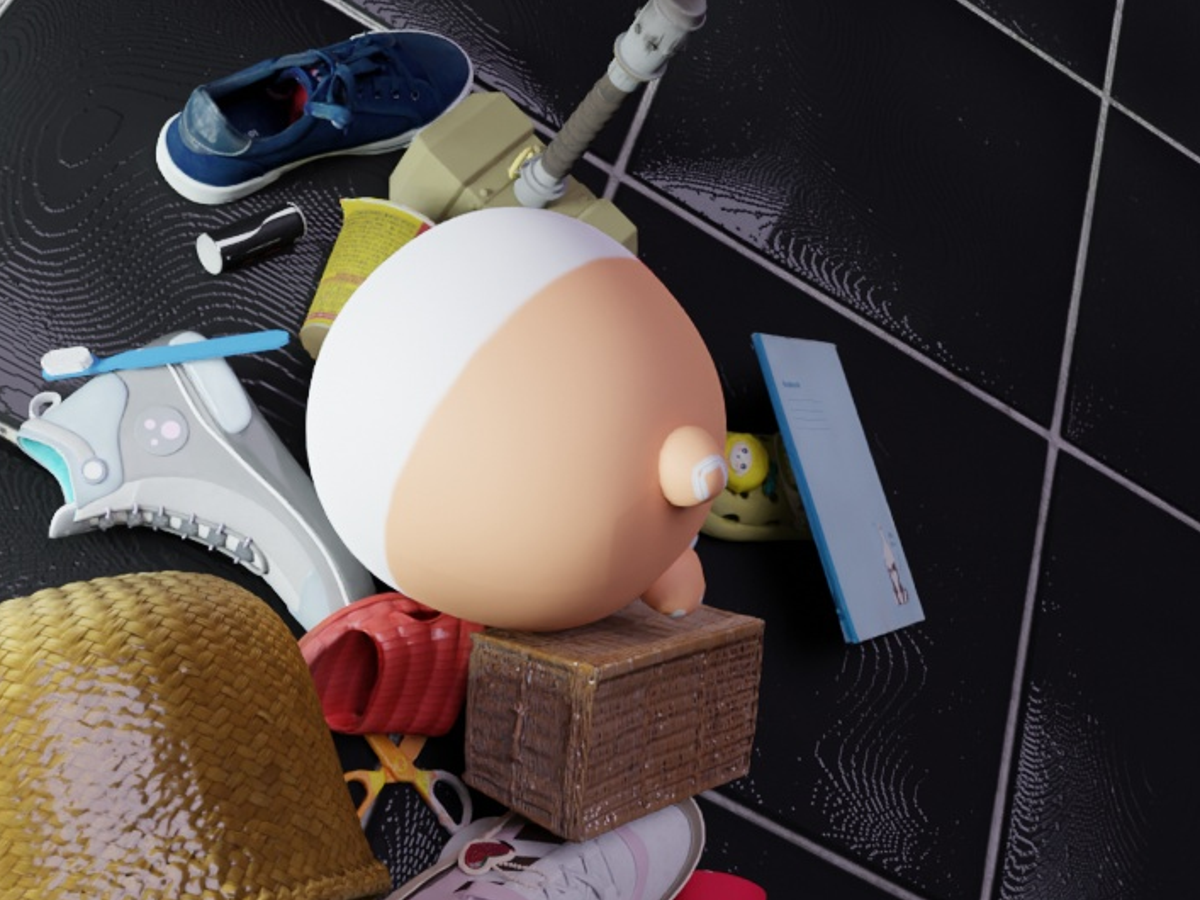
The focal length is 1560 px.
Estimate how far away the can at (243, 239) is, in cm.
118.2
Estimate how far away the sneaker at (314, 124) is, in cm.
122.3
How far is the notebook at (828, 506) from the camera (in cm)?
127.6
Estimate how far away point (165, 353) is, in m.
1.020
